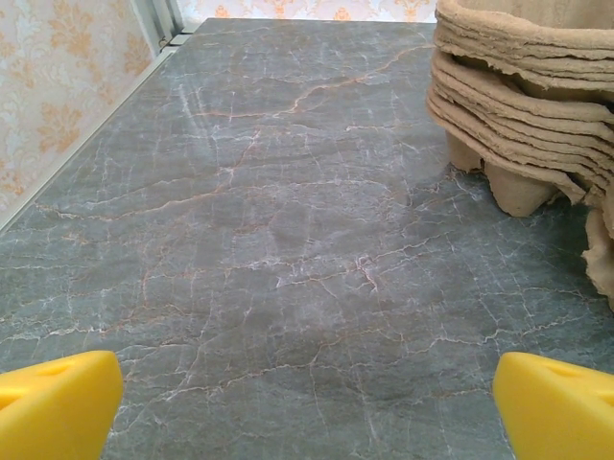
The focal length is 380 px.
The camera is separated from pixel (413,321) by 0.174 m.
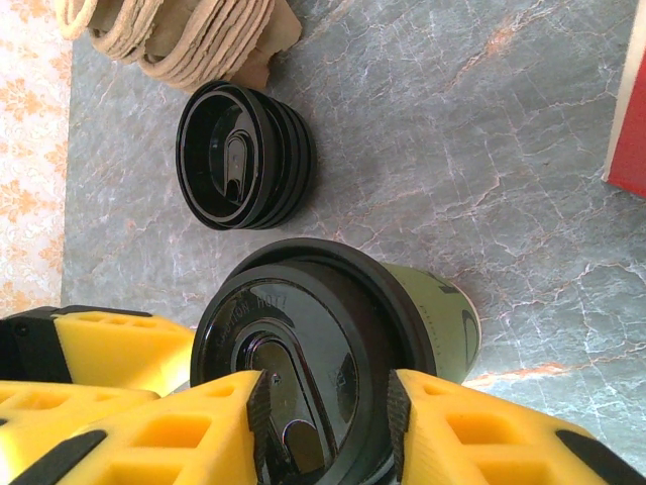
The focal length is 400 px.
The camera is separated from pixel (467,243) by 0.210 m.
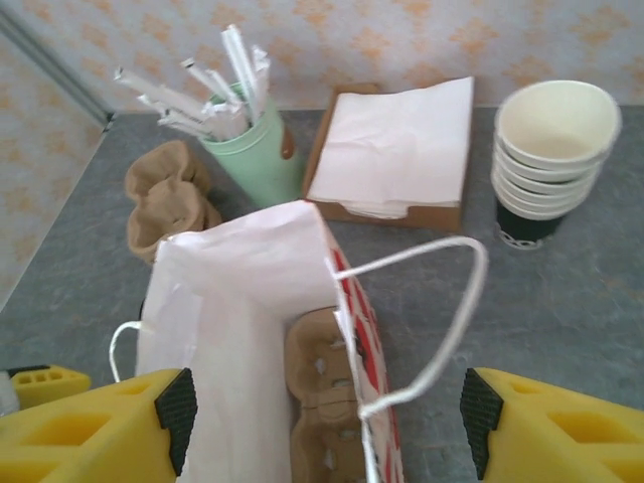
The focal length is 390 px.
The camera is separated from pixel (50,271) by 0.686 m.
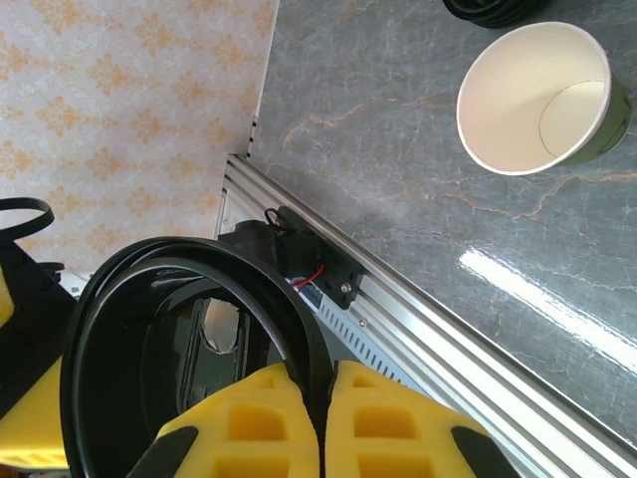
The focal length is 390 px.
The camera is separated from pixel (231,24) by 0.658 m.
